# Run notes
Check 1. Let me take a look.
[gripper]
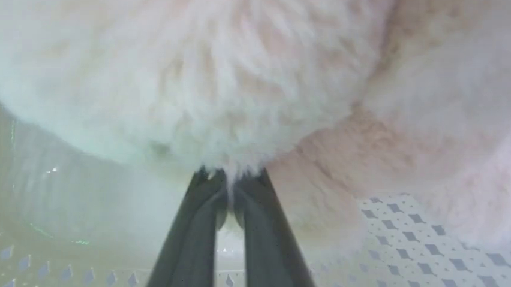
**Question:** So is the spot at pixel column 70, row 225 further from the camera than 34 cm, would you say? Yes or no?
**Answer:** no

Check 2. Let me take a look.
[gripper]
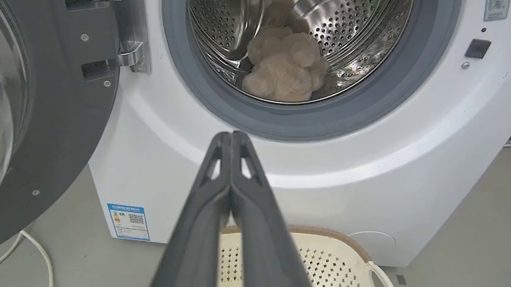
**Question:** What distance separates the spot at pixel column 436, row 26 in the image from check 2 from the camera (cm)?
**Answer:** about 32.9 cm

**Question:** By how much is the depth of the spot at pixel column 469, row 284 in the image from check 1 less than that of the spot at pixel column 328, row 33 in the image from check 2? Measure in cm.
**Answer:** 55.3 cm

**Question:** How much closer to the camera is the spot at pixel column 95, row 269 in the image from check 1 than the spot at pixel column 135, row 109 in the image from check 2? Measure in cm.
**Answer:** 22.7 cm

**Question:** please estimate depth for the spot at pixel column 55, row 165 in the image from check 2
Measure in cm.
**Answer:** about 32.4 cm

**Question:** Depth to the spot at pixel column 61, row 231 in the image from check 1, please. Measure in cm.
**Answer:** about 17.1 cm

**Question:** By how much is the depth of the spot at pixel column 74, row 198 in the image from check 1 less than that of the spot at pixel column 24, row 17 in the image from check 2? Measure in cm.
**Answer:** 5.0 cm

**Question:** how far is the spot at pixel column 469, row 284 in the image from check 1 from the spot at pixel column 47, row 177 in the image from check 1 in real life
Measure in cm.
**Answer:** about 24.8 cm

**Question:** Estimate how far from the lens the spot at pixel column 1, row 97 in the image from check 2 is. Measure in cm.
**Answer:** about 19.8 cm

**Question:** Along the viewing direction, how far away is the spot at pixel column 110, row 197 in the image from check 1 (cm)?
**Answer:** about 18.6 cm

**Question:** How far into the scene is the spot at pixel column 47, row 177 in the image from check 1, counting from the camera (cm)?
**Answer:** about 17.4 cm

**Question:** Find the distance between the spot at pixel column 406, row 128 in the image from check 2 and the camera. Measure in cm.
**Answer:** about 42.2 cm

